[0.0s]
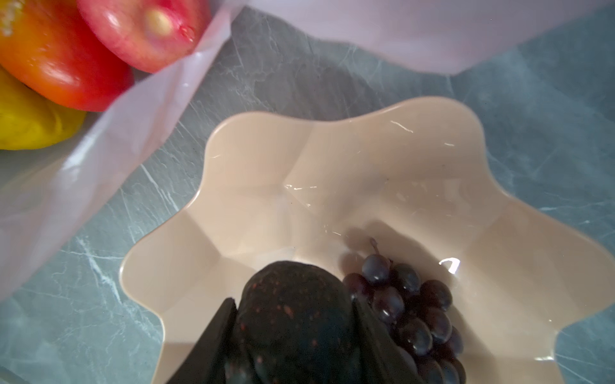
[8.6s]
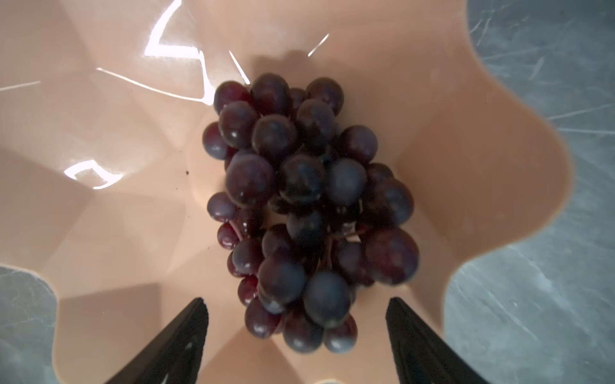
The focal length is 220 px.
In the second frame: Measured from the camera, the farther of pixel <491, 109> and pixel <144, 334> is pixel <144, 334>.
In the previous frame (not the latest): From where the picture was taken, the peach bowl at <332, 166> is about 5.2 inches away.
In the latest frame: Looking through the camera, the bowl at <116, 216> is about 5.4 inches away.
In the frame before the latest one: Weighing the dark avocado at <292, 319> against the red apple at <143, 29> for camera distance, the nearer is the dark avocado.
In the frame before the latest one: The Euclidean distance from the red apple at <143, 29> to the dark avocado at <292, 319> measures 5.7 inches.
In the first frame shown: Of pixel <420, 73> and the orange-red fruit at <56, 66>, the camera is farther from pixel <420, 73>.
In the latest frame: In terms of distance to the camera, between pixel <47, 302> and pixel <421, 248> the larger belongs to pixel <47, 302>.
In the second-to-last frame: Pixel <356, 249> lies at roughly 6.5 inches from the camera.
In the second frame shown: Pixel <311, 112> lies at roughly 3.3 inches from the camera.
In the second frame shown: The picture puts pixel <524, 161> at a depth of 2.7 inches.
